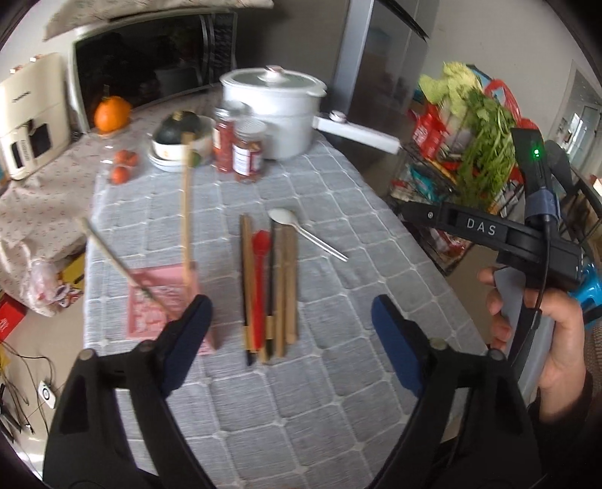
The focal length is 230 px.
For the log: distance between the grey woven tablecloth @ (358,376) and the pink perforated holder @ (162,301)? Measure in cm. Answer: 25.3 cm
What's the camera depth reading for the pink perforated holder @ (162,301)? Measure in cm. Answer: 22.9 cm
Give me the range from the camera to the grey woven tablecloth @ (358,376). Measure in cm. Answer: 24.4 cm
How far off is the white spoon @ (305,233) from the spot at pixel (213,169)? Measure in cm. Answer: 24.8 cm
